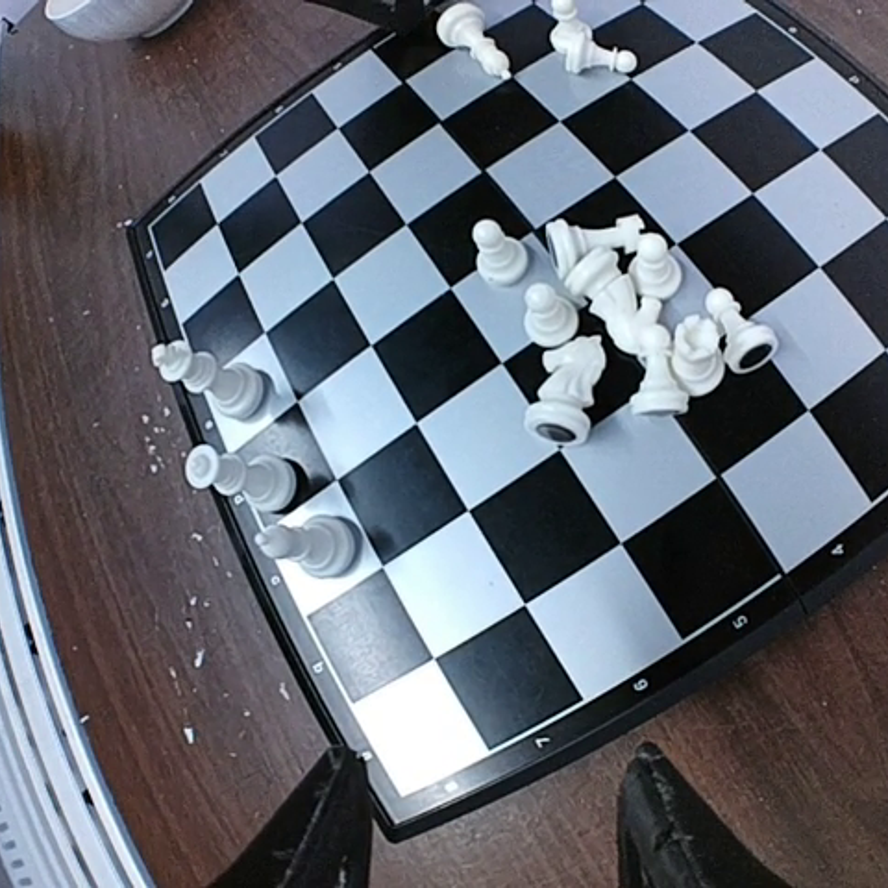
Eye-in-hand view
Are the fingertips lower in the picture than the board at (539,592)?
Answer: Yes
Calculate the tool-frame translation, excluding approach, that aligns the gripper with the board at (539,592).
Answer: Right by 1.4 centimetres; down by 2.1 centimetres
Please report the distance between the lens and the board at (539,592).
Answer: ~17.1 centimetres
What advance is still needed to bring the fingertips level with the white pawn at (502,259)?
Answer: ~12.9 centimetres
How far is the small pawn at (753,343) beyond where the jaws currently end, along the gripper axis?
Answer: ~8.9 centimetres
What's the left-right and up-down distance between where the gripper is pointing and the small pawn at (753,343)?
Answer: Right by 7.0 centimetres; up by 4.8 centimetres
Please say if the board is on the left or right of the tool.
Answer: Right
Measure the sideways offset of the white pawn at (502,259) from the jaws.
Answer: Right by 0.4 centimetres
